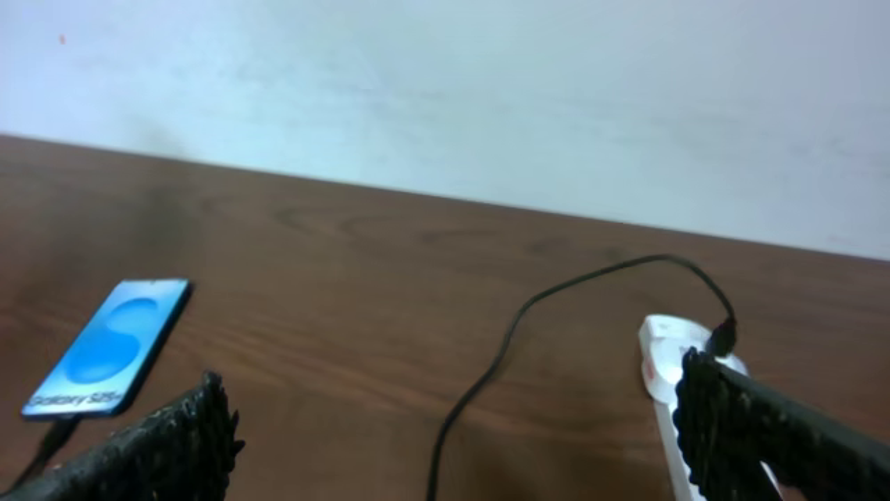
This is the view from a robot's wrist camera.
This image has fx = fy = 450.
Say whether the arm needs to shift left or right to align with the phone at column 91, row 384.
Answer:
Going by the photo, left.
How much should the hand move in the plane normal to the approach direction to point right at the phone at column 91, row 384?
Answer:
The gripper should go 0.284m to the left and 0.179m down.
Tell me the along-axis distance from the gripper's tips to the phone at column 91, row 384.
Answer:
Estimated 0.209m.
